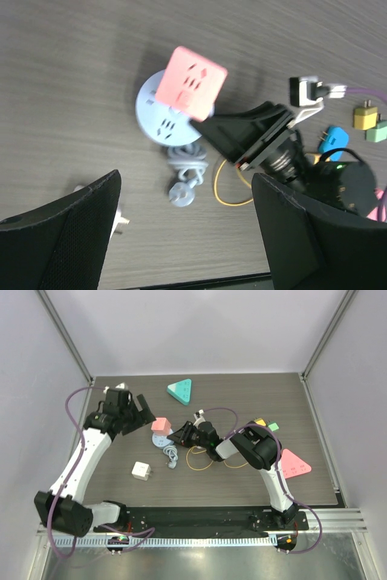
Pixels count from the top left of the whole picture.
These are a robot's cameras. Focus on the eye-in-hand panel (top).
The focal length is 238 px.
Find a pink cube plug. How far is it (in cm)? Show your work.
Pixel: (190, 90)
Edges: (177, 109), (203, 56)
Apparent size = √((203 − 177)² + (109 − 56)²) = 59 px
Real size ≈ 5.9 cm
Depth = focal length × real size / apparent size = 238 × 5.9 / 59 = 23.8 cm
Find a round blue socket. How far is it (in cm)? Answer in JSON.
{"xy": [158, 117], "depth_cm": 30.0}
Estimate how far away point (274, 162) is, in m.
0.312
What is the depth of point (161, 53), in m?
0.324
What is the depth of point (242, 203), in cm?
43.3
